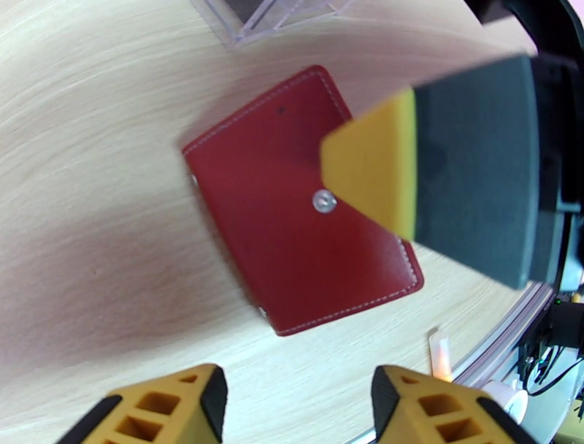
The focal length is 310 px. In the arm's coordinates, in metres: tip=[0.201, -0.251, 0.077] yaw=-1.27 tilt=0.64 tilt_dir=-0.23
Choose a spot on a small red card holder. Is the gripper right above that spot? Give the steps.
Small red card holder: at (313, 267)
Where the gripper would land: (249, 325)
Error right in the picture ~ 0.019 m
Error up in the picture ~ 0.034 m
Picture right, in the arm's axes = (cos(yaw), sin(yaw)) = (cos(-1.27), sin(-1.27)) = (0.296, -0.955)
Picture up, in the arm's axes = (-sin(yaw), cos(yaw)) = (0.955, 0.296)
Move = error right * picture right + error up * picture up = 0.019 * (0.296, -0.955) + 0.034 * (0.955, 0.296) = (0.038, -0.008) m
New position = tip + move = (0.201, -0.251) + (0.038, -0.008) = (0.239, -0.259) m
Length of the move = sqrt(0.038**2 + (-0.008)**2) = 0.039 m
Lined up (within 0.02 m)? 0.039 >= 0.02, so no
